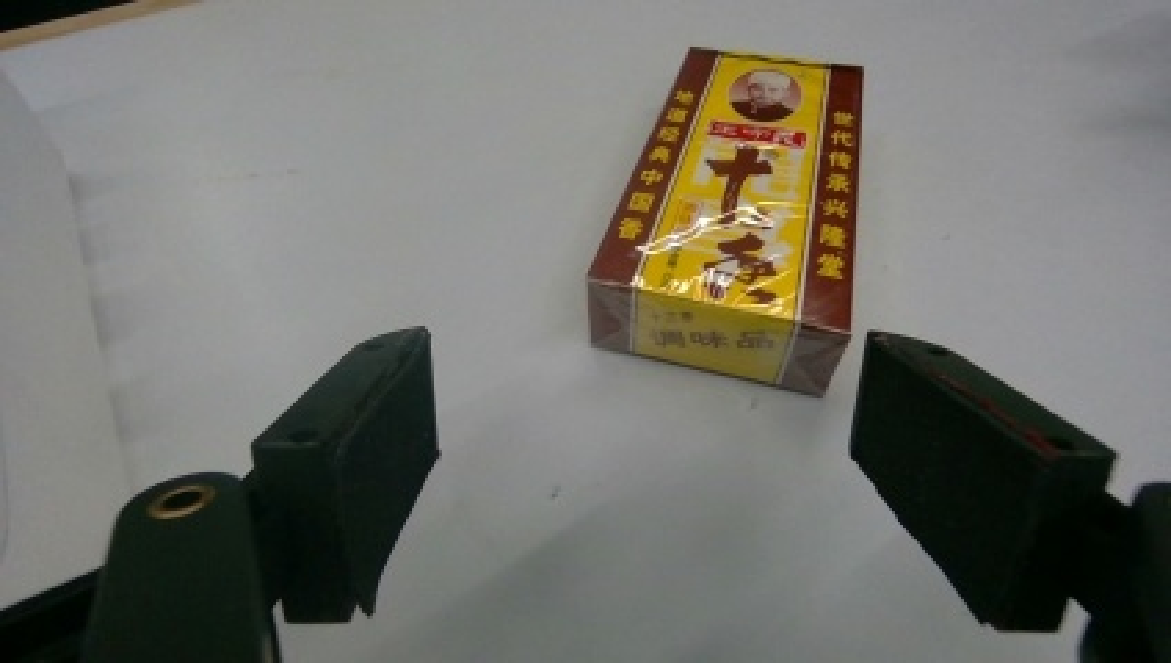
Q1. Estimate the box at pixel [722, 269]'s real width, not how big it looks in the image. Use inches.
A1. 2.3

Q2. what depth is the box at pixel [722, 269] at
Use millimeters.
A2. 137

